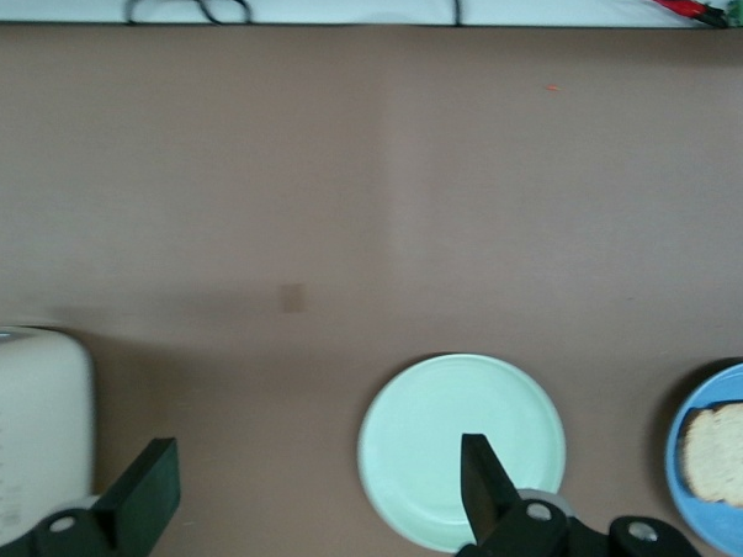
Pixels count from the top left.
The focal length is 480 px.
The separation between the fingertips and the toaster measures 14.1 in.
